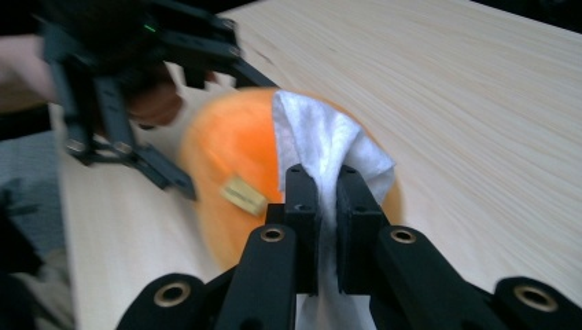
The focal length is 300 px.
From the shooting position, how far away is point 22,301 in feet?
0.938

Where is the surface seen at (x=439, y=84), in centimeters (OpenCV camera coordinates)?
(16.6, -8.9, 33.0)

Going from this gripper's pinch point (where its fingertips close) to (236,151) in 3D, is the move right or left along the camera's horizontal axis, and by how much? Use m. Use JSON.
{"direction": "left", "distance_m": 0.032}

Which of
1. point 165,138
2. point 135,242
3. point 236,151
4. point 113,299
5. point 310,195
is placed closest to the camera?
point 310,195

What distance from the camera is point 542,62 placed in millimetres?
340

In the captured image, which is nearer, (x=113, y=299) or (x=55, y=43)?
(x=55, y=43)

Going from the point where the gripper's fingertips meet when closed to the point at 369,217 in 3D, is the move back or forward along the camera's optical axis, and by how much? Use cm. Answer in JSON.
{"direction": "back", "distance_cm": 4.0}

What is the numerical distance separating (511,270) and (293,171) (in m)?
0.183

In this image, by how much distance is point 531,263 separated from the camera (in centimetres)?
19.4

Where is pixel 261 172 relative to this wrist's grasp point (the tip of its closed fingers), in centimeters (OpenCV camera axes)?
(-2.1, -0.3, 0.8)

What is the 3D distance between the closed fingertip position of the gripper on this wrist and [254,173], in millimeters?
25

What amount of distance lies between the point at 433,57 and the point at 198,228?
1.103 ft

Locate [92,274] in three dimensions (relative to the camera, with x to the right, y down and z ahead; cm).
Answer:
(-14.4, 8.0, 21.6)

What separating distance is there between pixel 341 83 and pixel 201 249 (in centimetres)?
23.8

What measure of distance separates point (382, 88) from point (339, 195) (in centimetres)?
27.7

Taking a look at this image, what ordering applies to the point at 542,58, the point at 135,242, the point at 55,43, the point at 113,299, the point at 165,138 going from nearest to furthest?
the point at 55,43, the point at 113,299, the point at 135,242, the point at 165,138, the point at 542,58

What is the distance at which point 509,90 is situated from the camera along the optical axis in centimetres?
31.3

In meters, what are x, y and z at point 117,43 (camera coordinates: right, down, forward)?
(-0.104, -0.073, 0.178)

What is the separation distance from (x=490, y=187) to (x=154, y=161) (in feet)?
0.800

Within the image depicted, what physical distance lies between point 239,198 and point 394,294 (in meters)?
0.068

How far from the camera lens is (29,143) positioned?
1.405 m

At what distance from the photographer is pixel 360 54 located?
38.6cm

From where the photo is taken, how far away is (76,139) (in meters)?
0.151

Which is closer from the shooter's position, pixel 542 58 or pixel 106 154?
pixel 106 154

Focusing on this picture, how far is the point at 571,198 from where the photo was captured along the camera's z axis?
222 mm

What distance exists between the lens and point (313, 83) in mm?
353

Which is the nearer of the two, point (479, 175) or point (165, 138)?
point (479, 175)
